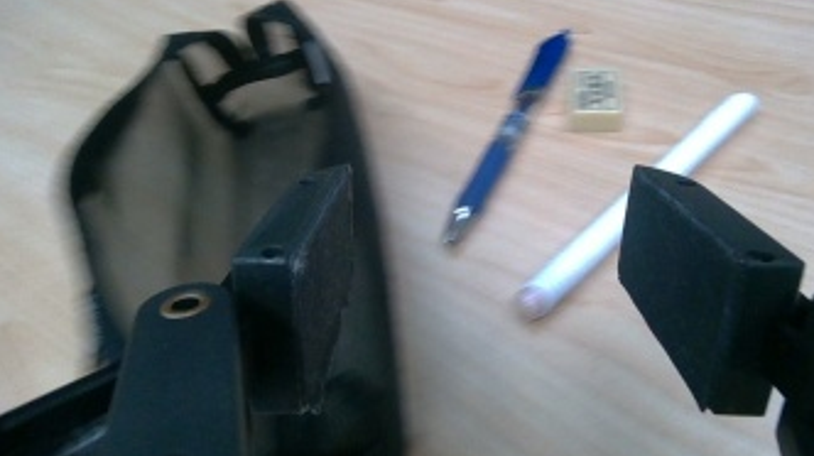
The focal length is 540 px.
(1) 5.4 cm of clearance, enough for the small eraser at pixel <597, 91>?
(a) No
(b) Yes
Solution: b
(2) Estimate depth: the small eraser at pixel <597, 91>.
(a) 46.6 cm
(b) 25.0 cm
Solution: b
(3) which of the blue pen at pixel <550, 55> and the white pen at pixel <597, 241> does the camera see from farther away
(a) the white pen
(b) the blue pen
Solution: b
